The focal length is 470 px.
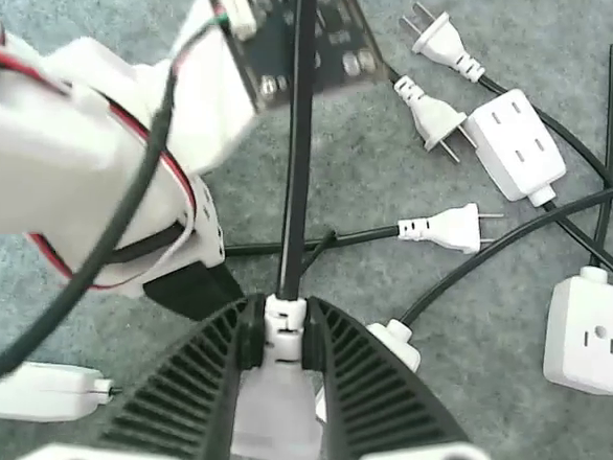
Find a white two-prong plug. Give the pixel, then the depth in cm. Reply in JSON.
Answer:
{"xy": [275, 400], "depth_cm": 12.6}

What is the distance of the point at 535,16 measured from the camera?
0.266 m

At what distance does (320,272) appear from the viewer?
0.772 feet

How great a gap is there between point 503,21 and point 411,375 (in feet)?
0.793

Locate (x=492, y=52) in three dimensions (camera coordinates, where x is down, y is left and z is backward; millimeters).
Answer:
(-98, -103, -261)

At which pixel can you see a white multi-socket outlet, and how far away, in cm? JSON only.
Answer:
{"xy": [515, 140], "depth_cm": 22.8}

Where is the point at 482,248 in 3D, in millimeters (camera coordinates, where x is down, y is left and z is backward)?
(9, -90, -238)

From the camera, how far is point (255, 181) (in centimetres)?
24.5

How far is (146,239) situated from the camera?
14.3cm

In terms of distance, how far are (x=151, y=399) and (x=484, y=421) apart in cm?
18.3

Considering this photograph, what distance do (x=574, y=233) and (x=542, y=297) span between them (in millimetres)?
36

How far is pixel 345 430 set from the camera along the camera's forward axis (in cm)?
8.5

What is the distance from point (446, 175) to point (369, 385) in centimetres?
17.4

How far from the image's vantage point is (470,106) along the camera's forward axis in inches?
10.03

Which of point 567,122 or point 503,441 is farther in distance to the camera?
point 567,122

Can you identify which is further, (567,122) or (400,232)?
(567,122)

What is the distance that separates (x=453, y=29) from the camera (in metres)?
0.252

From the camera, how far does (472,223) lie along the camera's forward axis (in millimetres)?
227

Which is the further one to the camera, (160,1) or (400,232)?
(160,1)

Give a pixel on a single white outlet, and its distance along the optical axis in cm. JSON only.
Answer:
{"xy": [589, 334], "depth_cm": 20.9}
